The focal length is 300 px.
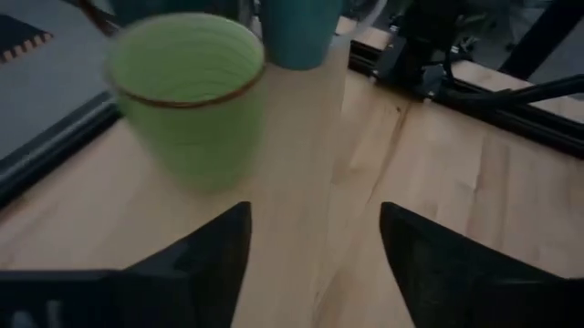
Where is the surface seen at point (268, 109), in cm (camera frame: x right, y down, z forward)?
(-2.4, -5.4, 28.2)

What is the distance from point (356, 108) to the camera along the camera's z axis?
51.5cm

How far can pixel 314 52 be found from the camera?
313 millimetres

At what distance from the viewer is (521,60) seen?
1.459 metres

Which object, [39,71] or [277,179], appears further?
[39,71]

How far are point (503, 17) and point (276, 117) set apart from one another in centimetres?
304.7

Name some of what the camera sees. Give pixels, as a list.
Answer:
- green mug (187, 91)

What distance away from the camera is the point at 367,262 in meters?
0.358

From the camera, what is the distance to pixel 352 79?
561 mm

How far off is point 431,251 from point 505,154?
52.2 centimetres

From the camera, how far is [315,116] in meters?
0.284

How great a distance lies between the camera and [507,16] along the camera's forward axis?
2.433 meters

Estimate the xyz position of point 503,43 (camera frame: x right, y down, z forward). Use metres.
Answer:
(1.724, -1.018, 2.405)

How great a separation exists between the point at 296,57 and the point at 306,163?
13.0cm

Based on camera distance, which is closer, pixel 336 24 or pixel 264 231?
pixel 264 231

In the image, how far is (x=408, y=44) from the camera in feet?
1.660

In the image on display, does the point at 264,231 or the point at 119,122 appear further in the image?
the point at 119,122

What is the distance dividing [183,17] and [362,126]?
1.196 feet
